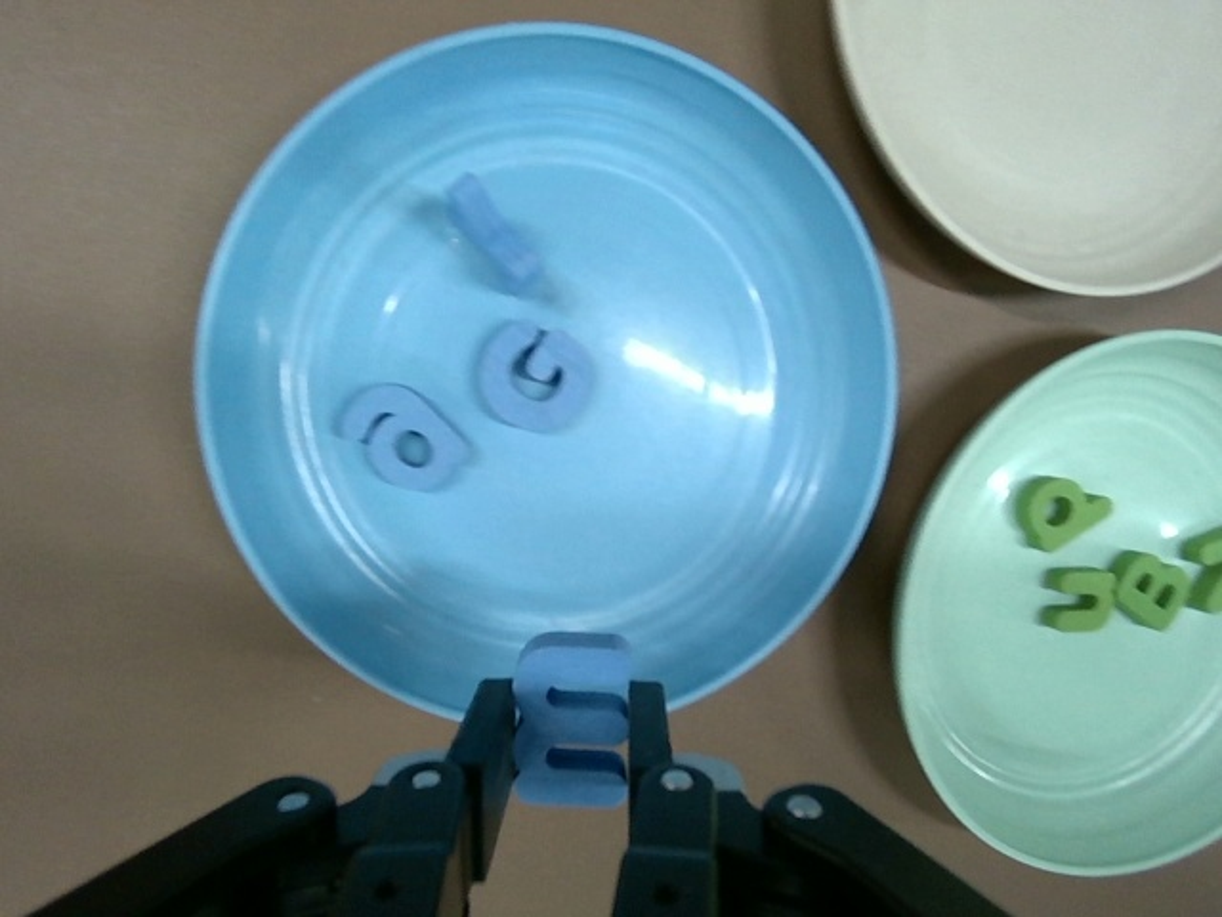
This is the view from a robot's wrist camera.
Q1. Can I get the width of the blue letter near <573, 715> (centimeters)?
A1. 2.2 cm

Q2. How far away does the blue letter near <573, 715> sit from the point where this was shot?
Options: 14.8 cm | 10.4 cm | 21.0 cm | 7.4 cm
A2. 14.8 cm

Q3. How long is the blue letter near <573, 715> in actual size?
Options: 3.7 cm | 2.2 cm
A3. 3.7 cm

